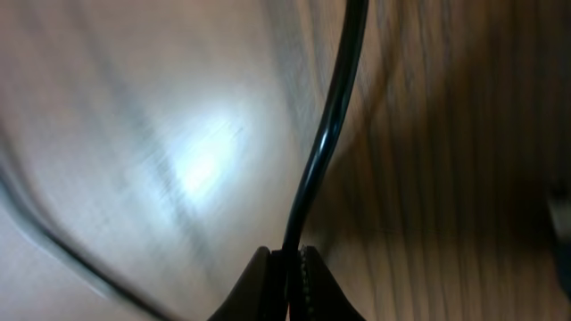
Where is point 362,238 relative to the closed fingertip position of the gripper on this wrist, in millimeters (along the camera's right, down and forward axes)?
(28, -6, 9)

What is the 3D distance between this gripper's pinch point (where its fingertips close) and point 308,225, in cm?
1.6

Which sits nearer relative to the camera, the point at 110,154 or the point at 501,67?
the point at 501,67

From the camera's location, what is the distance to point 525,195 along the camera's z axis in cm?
9.3

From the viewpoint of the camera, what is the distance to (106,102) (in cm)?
10.4

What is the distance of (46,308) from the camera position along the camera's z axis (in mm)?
145

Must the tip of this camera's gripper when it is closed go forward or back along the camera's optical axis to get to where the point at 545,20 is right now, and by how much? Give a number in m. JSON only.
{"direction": "back", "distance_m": 0.017}

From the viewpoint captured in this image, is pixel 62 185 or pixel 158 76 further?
pixel 62 185

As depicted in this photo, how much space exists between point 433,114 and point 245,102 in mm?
60

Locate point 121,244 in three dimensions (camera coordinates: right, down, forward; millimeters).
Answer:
(-72, 36, 124)

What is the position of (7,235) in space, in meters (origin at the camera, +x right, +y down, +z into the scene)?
(-0.130, 0.035, 0.133)

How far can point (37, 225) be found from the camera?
128 millimetres

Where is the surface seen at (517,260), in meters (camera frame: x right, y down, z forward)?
(0.080, 0.035, 0.101)

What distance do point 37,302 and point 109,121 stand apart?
0.366ft

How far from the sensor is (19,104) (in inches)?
4.33

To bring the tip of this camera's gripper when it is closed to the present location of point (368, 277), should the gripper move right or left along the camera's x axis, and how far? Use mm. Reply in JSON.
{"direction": "right", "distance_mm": 32}

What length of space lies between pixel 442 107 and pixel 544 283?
0.07 metres

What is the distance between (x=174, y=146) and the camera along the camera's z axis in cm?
10.6

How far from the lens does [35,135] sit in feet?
0.37

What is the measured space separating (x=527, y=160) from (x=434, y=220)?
34 millimetres

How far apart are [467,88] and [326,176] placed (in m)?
0.05

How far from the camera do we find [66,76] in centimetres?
10.3

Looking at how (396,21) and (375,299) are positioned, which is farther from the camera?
(375,299)

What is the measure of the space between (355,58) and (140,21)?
0.230 feet

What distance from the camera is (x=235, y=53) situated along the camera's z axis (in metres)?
0.09
